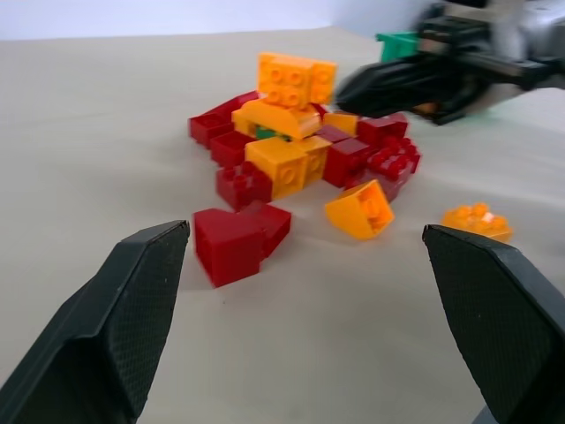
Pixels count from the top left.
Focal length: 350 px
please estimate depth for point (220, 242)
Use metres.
The depth is 0.168 m.
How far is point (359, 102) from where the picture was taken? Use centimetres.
23.2 cm.
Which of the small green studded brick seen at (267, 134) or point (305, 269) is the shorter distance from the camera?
Point (305, 269) is nearer the lens.
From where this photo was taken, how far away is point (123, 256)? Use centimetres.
It's about 6.9 cm away.
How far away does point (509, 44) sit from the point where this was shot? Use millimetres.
225 mm, roughly.
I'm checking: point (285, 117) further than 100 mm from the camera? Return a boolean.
true
